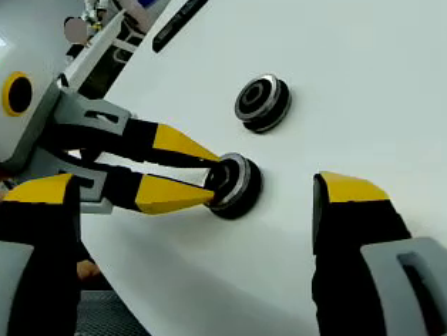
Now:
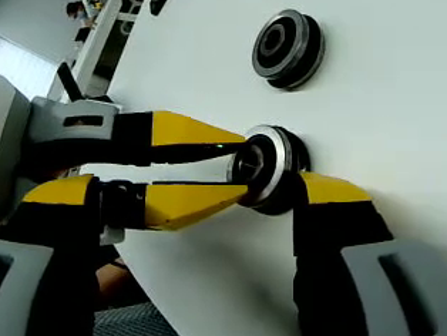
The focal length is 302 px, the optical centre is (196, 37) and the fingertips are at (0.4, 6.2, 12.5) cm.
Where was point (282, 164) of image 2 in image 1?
[241, 183]
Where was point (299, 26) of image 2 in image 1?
[274, 87]
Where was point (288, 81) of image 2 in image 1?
[257, 126]
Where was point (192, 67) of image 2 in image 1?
[183, 103]
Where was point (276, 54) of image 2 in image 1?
[253, 105]
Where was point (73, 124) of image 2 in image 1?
[92, 116]
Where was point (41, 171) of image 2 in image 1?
[57, 147]
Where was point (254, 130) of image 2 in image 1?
[227, 155]
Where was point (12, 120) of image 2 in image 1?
[45, 101]
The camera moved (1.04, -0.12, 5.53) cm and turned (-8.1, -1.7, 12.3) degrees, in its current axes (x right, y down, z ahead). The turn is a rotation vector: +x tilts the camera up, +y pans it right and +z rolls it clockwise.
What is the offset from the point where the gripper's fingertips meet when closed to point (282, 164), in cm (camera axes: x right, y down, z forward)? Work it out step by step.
Match in image 1: (241, 183)
Lens distortion: large, but it has little effect on this depth
With the camera's turn undone = (241, 183) rotated by (8.1, 1.7, -12.3) degrees = (272, 121)
Parallax in y = 121 - 164 = -43 px
Pixels from centre = 121 - 37 = 84 px
Depth = (focal length × move down - pixels from centre × move ahead) / parallax = (302 × (-0.12) - 84 × 5.53) / (-43) = (-36.24 - 464.52) / (-43) = -500.76 / (-43) = 11.6 cm
Right of the camera ≈ 3.7 cm
Down from the camera ≈ 5.4 cm
Offset = (right, down, depth) - fingertips = (3.7, 5.4, 11.6) - (0.4, 6.2, 12.5) = (3.3, -0.8, -0.9) cm
Between the fingers? maybe
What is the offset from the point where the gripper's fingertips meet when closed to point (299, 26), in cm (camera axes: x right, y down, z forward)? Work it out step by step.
Match in image 1: (274, 87)
Lens distortion: small
With the camera's turn undone = (274, 87) rotated by (8.1, 1.7, -12.3) degrees = (287, 26)
Parallax in x = 287 - 299 = -12 px
Pixels from centre = 287 - 196 = 91 px
Depth = (focal length × move right - pixels from centre × move ahead) / parallax = (302 × 1.04 - 91 × 5.53) / (-12) = (314.08 - 503.23) / (-12) = -189.15 / (-12) = 15.8 cm
Right of the camera ≈ 5.6 cm
Down from the camera ≈ -0.6 cm
Offset = (right, down, depth) - fingertips = (5.6, -0.6, 15.8) - (0.4, 6.2, 12.5) = (5.2, -6.8, 3.3) cm
Between the fingers? no
